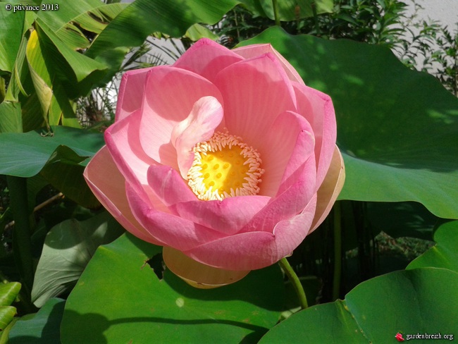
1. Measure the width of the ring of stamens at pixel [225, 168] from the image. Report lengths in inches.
2.2
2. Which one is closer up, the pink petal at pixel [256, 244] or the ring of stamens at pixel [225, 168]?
pink petal
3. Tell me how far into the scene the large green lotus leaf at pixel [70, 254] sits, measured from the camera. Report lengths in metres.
0.655
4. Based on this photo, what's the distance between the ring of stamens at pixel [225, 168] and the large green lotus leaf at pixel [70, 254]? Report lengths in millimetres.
215
